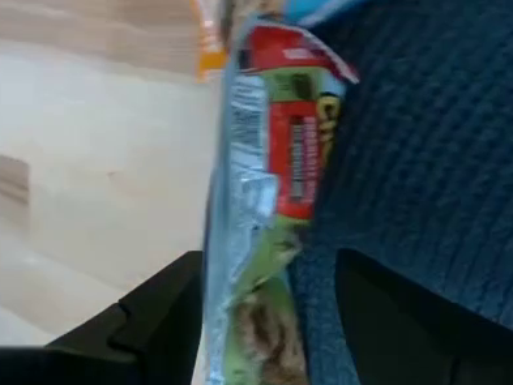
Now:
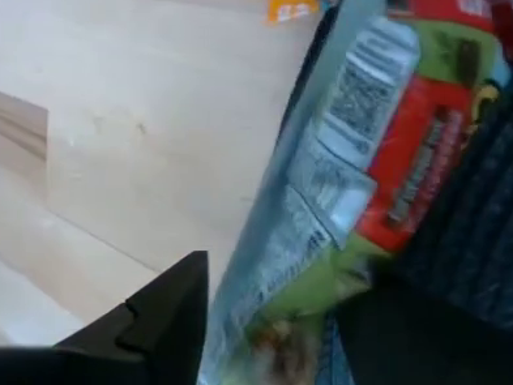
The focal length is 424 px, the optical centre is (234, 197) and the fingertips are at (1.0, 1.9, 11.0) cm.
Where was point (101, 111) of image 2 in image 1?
[76, 163]
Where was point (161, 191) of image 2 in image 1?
[131, 225]
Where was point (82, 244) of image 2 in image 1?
[65, 277]
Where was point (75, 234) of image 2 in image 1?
[57, 268]
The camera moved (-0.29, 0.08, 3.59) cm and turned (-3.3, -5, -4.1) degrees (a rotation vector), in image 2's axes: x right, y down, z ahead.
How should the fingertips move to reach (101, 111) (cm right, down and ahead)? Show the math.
Match in image 1: (76, 163)
Lens distortion: small
Corrected for the turn = (76, 163) rotated by (3.3, 5, 4.1) degrees = (120, 130)
Shift in x = 120 - 101 = 19 px
Pixels from centre = 120 - 234 = -114 px
Depth = (focal length × move right - pixels from centre × move ahead) / shift = (424 × (-0.29) - (-114) × 3.59) / 19 = (-122.96 - (-409.26)) / 19 = 286.3 / 19 = 15.1 cm
Right of the camera = (x - centre x) × depth / focal length = (101 - 234) × 15.1 / 424 = -4.7 cm
Down from the camera = (y - centre y) × depth / focal length = (111 - 197) × 15.1 / 424 = -3.1 cm
Offset = (right, down, depth) - fingertips = (-4.7, -3.1, 15.1) - (1.0, 1.9, 11.0) = (-5.7, -5.0, 4.1) cm
Would closing now pinch that exact spot? no
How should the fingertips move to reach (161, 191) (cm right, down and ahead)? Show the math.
Match in image 1: (131, 225)
Lens distortion: small
Corrected for the turn = (131, 225) rotated by (3.3, 5, 4.1) degrees = (169, 194)
Shift in x = 169 - 161 = 8 px, too small to triangulate
Depth ≈ 14.2 cm
Right of the camera = (x - centre x) × depth / focal length = (161 - 234) × 14.2 / 424 = -2.4 cm
Down from the camera = (y - centre y) × depth / focal length = (191 - 197) × 14.2 / 424 = -0.2 cm
Offset = (right, down, depth) - fingertips = (-2.4, -0.2, 14.2) - (1.0, 1.9, 11.0) = (-3.4, -2.1, 3.2) cm
Would closing now pinch that exact spot? no
